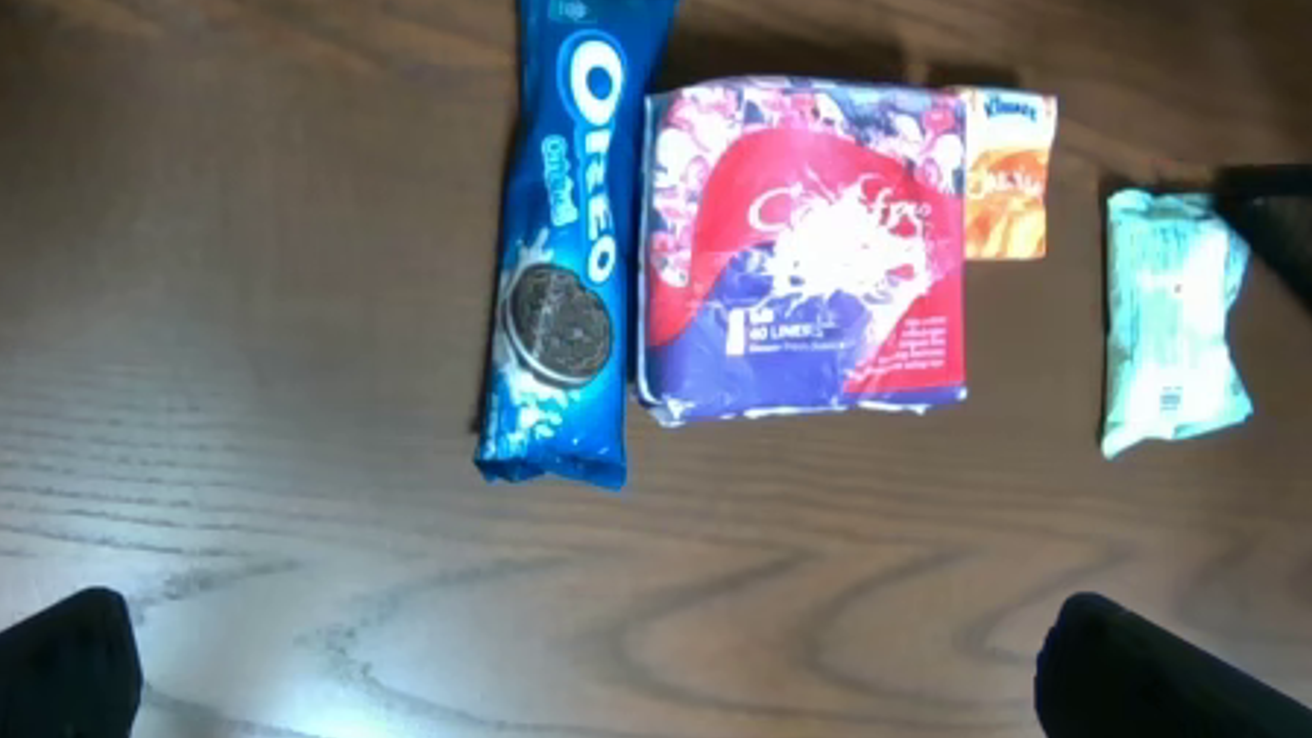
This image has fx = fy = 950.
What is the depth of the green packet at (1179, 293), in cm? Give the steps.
Actual size ≈ 12.0 cm
Edge pixels: (1176, 436), (1182, 193)
Size in the image = sqrt((1182 - 1176)^2 + (436 - 193)^2) = 243 px
Distance = focal length * actual size / size in the image = 950 * 12.0 / 243 = 46.9 cm
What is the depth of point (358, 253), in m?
0.346
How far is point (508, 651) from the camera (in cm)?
38.1
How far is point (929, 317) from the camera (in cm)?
35.9
